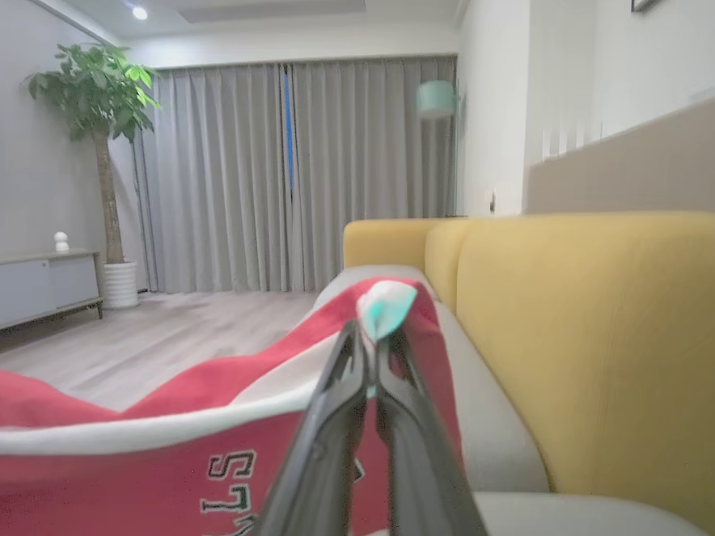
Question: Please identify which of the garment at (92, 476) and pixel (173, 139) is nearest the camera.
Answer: Of the two, the garment at (92, 476) and pixel (173, 139), the one nearest the camera is the garment at (92, 476).

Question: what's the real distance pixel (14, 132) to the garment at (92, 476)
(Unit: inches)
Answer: Measured point to point, pixel (14, 132) and the garment at (92, 476) are 131.6 inches apart.

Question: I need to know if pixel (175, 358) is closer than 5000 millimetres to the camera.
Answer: yes

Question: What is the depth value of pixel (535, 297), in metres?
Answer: Along the camera's viewing axis, pixel (535, 297) is 0.702 metres out.

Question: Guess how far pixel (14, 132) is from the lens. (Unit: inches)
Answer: Pixel (14, 132) appears at a camera distance of 101.4 inches.

